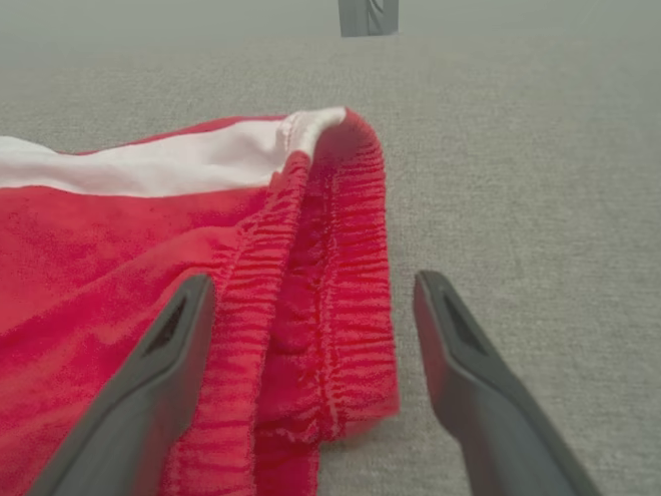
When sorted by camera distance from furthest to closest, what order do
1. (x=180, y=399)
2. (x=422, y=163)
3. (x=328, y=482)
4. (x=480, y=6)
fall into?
(x=480, y=6)
(x=422, y=163)
(x=328, y=482)
(x=180, y=399)

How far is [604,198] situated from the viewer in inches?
7.35

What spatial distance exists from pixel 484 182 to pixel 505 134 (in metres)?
0.038

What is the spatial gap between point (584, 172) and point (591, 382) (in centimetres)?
9.5

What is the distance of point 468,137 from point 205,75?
165mm

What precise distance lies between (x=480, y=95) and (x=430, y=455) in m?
0.186

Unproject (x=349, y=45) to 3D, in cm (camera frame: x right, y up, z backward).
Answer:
(1.1, 13.0, -31.7)

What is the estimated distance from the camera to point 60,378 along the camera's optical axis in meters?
0.133

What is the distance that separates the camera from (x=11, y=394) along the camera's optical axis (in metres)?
0.129

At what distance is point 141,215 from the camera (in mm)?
167

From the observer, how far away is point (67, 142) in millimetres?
245

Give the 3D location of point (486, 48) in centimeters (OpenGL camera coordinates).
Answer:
(9.2, 11.9, -29.8)

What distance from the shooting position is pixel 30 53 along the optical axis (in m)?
0.655

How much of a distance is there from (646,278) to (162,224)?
0.157 meters

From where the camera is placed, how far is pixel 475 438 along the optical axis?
0.250 feet

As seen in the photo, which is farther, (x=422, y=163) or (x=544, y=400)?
(x=422, y=163)

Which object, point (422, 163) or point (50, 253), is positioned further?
point (422, 163)

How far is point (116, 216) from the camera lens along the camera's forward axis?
16.8 cm

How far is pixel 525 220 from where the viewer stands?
180 millimetres

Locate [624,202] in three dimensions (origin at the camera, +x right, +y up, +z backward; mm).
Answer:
(107, 16, -185)

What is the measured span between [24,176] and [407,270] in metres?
0.151

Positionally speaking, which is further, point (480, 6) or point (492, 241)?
point (480, 6)

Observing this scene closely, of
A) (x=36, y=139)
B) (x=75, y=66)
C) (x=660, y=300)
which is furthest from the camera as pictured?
(x=75, y=66)
